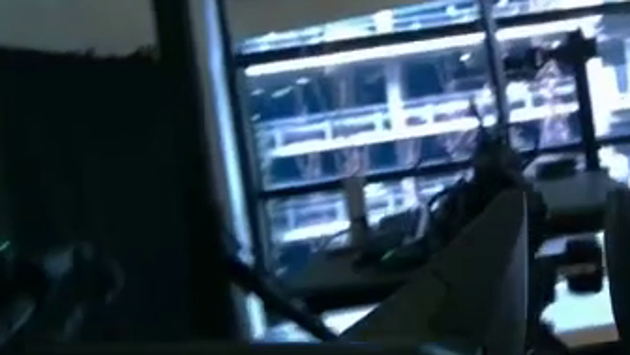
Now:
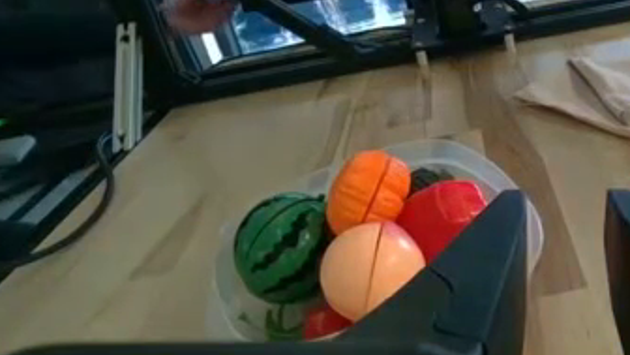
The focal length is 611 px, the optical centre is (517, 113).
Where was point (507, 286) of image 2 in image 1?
on the gripper
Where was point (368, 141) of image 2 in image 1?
out of view
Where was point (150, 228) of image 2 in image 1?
out of view
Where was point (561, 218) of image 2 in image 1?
out of view
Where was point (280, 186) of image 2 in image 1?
out of view
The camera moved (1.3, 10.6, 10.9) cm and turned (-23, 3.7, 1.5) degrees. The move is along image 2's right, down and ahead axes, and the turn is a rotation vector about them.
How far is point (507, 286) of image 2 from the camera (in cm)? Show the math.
In image 1: it moves with the camera, so can't triangulate
Estimated depth ≈ 7.4 cm
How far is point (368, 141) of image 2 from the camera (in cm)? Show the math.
In image 1: out of view, so can't triangulate
Estimated depth ≈ 54.5 cm
